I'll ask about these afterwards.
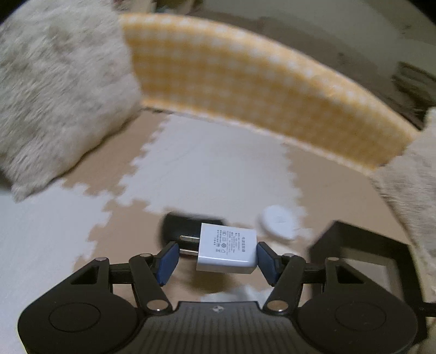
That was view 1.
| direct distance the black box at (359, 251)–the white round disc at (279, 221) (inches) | 5.6 |
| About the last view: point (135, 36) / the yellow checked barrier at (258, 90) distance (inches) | 11.6 |
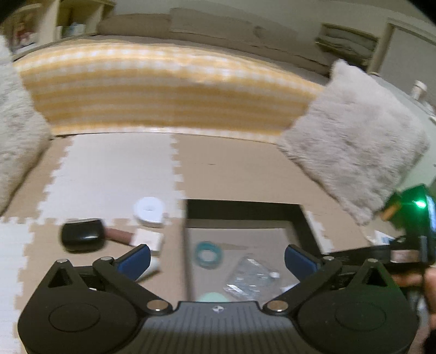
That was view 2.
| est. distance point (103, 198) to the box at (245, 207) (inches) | 10.0 |
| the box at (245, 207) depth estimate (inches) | 12.3 |
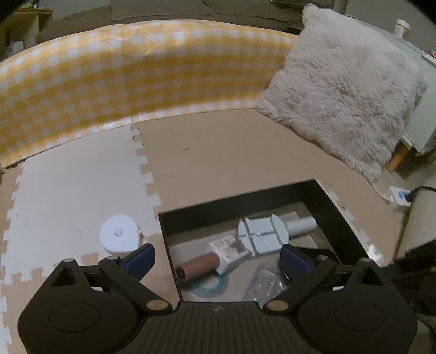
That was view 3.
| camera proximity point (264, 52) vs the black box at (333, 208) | black box at (333, 208) |
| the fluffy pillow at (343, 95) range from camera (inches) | 12.8 |
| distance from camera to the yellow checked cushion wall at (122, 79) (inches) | 11.9 |
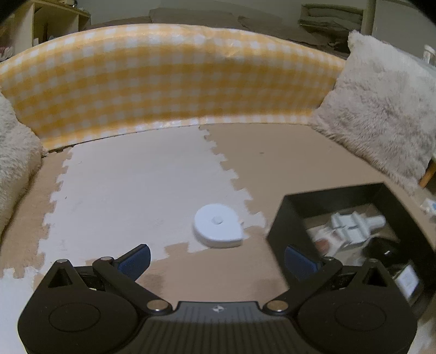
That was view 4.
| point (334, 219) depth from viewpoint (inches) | 9.0 |
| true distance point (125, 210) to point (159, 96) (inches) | 9.5 |
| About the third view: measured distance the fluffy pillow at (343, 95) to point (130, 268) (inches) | 18.1 |
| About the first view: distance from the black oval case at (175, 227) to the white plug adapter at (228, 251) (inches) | 3.6 |
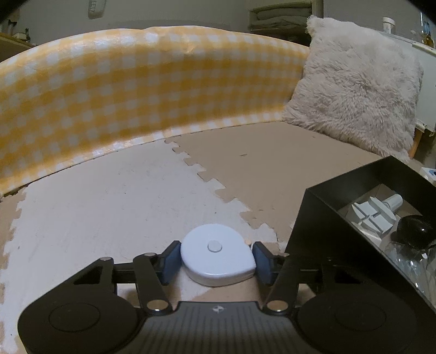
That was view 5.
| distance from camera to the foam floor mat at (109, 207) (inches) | 8.2 |
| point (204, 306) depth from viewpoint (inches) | 2.4 |
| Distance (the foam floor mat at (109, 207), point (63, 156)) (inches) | 7.3 |
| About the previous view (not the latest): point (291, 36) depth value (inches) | 49.9 |
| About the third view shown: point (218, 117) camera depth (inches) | 17.6 |
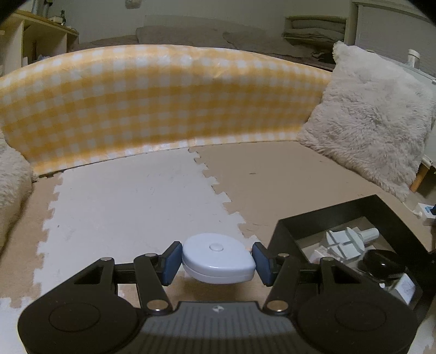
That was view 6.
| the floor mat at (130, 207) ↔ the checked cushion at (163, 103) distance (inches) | 7.9 |
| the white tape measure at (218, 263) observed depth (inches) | 5.1 |
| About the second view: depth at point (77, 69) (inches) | 11.9 |
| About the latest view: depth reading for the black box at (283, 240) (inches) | 7.0 |
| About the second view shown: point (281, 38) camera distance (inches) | 52.4 |
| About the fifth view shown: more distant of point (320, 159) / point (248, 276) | point (320, 159) |
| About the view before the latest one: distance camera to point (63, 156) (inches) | 11.0 |
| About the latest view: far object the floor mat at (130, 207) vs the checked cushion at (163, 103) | checked cushion |
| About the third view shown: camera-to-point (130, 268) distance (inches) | 4.1 |
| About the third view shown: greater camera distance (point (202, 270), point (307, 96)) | point (307, 96) |
